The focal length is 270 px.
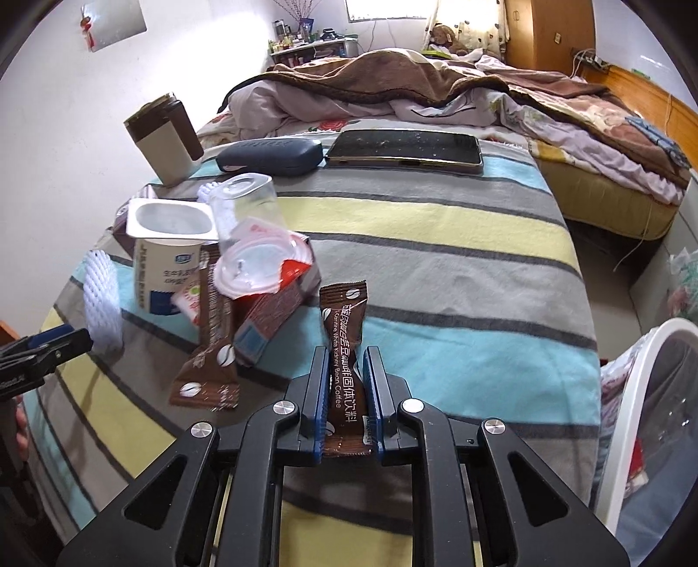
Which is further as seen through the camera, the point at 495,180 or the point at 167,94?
the point at 167,94

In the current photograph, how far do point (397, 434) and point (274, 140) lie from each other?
298 millimetres

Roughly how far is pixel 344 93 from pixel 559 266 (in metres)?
0.706

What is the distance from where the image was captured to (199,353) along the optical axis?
9.3 centimetres

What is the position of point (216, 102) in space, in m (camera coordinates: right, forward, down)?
(-0.858, 1.361, -1.284)

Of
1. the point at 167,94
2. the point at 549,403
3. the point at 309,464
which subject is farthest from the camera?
the point at 167,94

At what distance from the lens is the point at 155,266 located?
0.120 meters

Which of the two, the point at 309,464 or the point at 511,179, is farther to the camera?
the point at 511,179

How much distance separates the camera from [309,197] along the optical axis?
21.9 centimetres

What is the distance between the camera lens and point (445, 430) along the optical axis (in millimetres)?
65

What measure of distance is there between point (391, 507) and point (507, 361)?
0.274ft

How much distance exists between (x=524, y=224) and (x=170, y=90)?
177.2 cm

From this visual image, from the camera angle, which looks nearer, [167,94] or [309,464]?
[309,464]

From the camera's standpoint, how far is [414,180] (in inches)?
8.31

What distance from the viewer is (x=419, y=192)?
19.9 centimetres

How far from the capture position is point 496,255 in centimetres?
14.7

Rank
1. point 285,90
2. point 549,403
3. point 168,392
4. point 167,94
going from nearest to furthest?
point 549,403
point 168,392
point 167,94
point 285,90

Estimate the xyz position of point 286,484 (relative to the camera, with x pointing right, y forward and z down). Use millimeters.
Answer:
(-24, 94, 86)

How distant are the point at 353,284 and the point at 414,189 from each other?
0.365ft

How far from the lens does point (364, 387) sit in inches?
4.06

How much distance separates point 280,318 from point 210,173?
0.912ft

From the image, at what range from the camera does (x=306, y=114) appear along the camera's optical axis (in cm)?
63.0

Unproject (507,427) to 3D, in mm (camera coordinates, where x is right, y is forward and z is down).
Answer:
(50, 62, 42)
